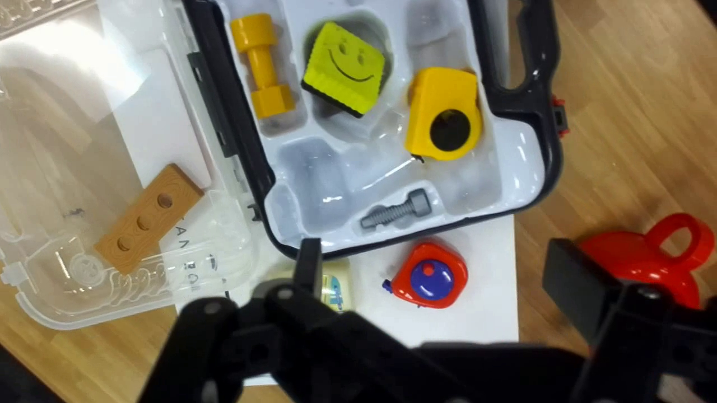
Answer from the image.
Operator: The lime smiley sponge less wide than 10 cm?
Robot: Yes
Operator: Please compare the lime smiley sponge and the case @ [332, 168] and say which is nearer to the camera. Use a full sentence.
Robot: Comparing the lime smiley sponge with the case @ [332, 168], the nearer to the camera is the lime smiley sponge.
